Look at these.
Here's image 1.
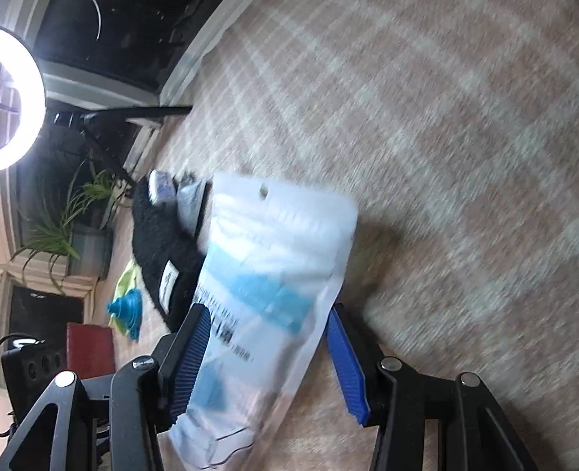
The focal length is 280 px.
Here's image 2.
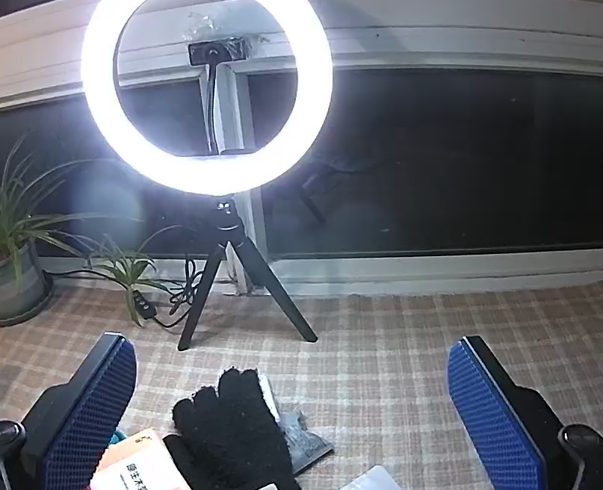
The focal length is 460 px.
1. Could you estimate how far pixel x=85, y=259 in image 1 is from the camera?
Its depth is about 535 mm.
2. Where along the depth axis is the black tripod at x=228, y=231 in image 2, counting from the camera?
About 525 mm from the camera.
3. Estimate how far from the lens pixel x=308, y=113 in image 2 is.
It's 423 mm away.
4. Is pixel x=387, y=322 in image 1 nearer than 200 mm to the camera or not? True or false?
True.
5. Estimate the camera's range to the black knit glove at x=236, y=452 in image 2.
Around 402 mm.
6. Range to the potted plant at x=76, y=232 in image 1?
Roughly 525 mm.
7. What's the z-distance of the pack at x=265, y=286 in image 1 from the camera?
I'd estimate 139 mm.
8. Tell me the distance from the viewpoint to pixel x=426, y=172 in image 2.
Estimated at 631 mm.
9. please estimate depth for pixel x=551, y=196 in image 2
626 mm, roughly.
